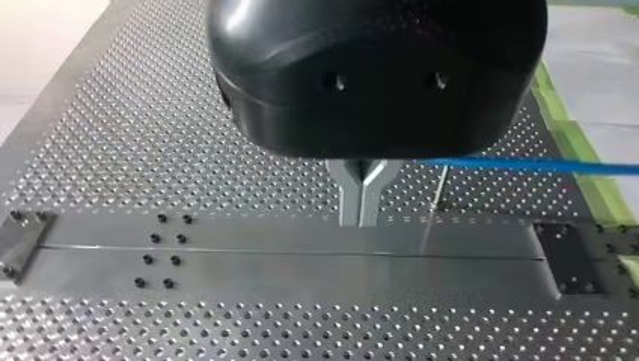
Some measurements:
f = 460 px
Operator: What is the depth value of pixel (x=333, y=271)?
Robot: Close to 19.9 in.
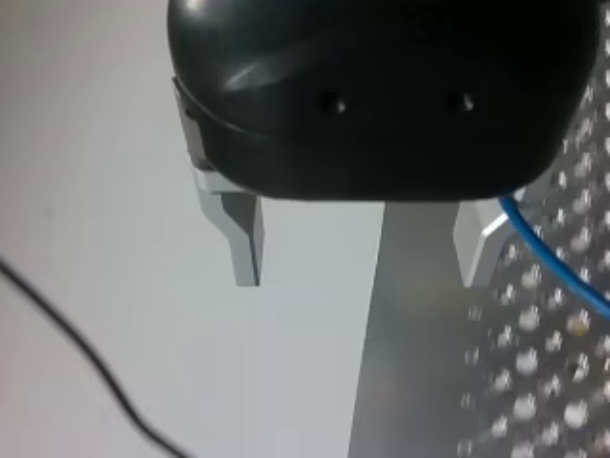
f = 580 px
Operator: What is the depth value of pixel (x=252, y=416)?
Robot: Close to 10.9 in.
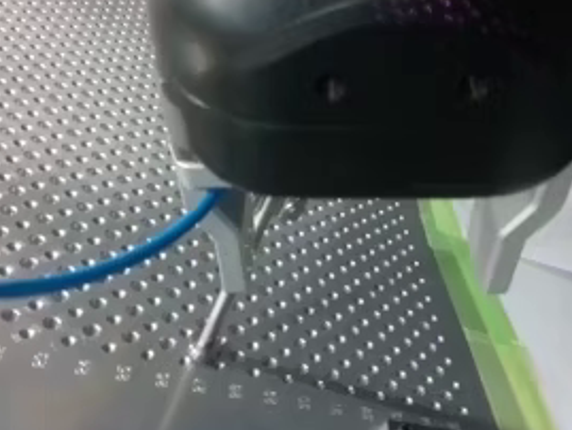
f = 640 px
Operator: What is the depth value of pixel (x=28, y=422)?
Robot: Close to 11.5 in.
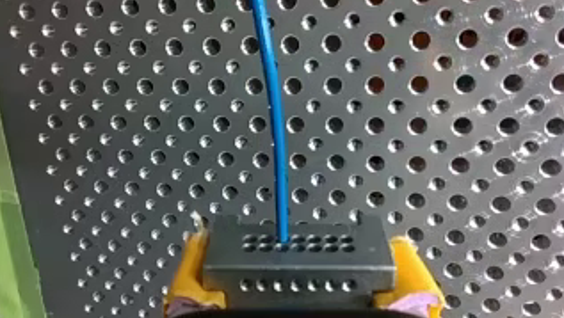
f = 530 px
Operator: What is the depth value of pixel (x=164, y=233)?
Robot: Close to 12.6 in.
